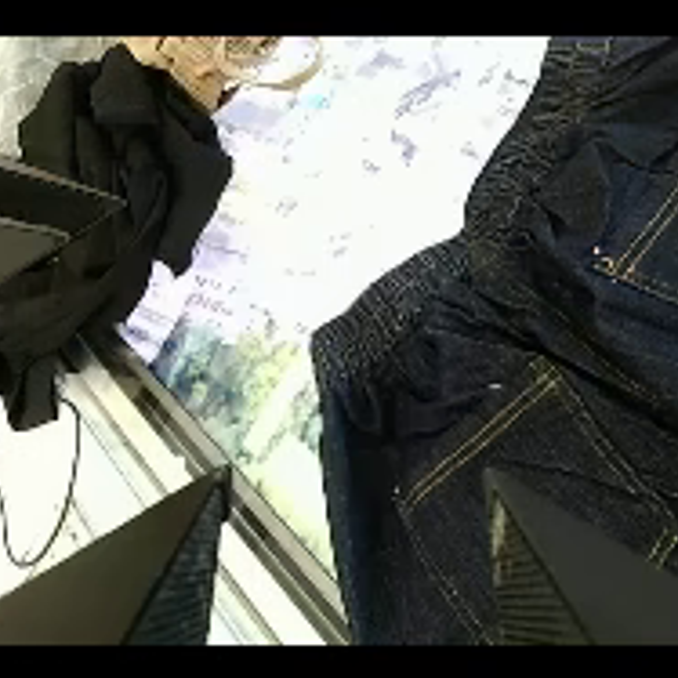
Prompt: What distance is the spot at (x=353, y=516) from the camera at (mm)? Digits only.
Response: 465

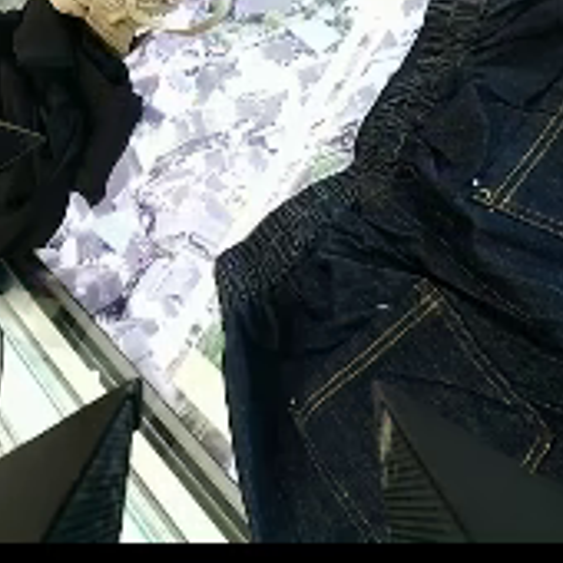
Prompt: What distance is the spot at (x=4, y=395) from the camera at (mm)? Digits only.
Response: 709

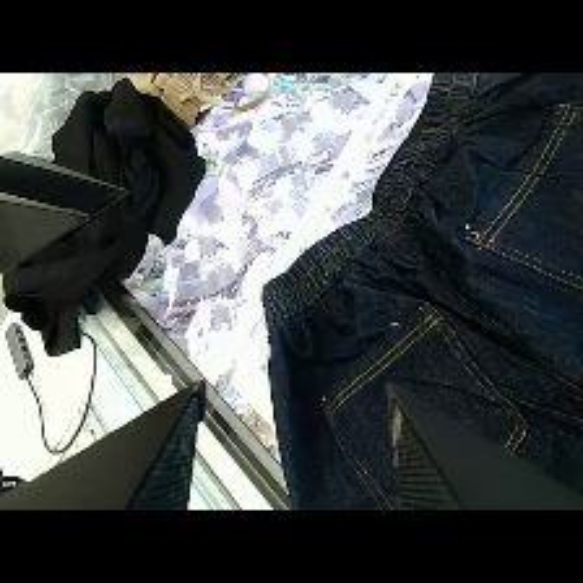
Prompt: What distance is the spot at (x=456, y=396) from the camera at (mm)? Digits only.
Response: 411

